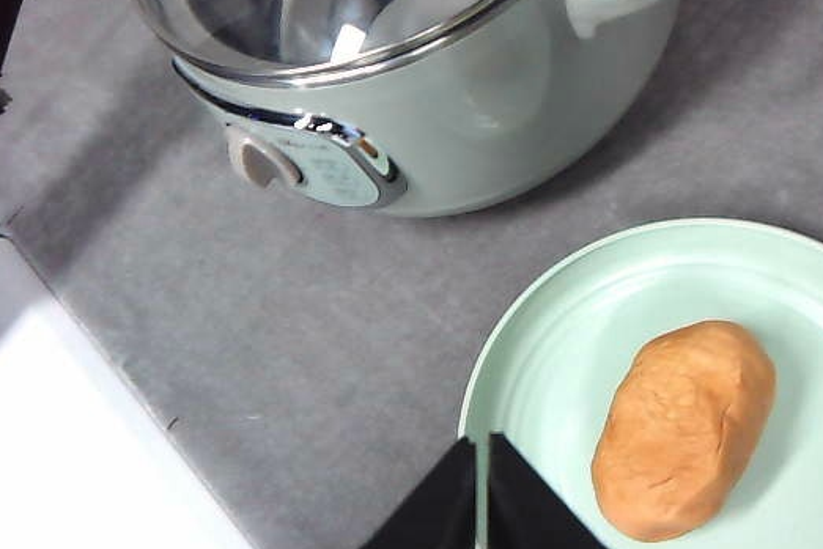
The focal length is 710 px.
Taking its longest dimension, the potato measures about 91 millimeters.
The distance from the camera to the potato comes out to 262 millimeters.
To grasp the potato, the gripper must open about 53 millimeters.
